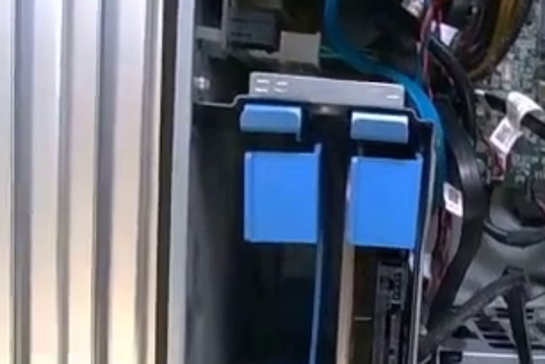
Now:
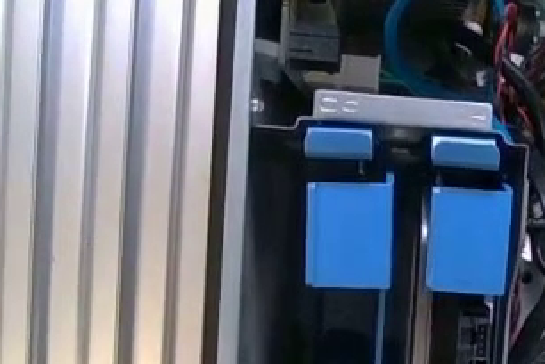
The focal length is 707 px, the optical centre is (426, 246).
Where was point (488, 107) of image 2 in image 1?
[404, 86]
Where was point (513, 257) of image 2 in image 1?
[423, 217]
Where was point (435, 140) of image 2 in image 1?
[354, 116]
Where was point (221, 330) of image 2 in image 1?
[171, 278]
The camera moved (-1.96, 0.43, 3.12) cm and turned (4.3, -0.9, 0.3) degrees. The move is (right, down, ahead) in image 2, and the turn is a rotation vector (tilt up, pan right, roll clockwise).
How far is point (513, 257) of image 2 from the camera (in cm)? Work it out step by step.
Match in image 1: (423, 217)
Lens distortion: small
With the camera's turn undone = (423, 217) rotated by (-4.3, 0.9, -0.3) degrees = (434, 270)
Shift in x = 434 − 513 = -79 px
Pixels from centre = 434 − 426 = 8 px
Depth = (focal length × move right − pixels from centre × move ahead) / shift = (707 × (-1.96) − 8 × 3.12) / (-79) = (-1385.72 − 24.96) / (-79) = -1410.68 / (-79) = 17.9 cm
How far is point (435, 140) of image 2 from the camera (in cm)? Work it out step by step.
Match in image 1: (354, 116)
Lens distortion: small
With the camera's turn undone = (354, 116) rotated by (-4.3, 0.9, -0.3) degrees = (365, 171)
Shift in x = 365 − 435 = -70 px
Pixels from centre = 365 − 426 = -61 px
Depth = (focal length × move right − pixels from centre × move ahead) / shift = (707 × (-1.96) − (-61) × 3.12) / (-70) = (-1385.72 − (-190.32)) / (-70) = -1195.4 / (-70) = 17.1 cm
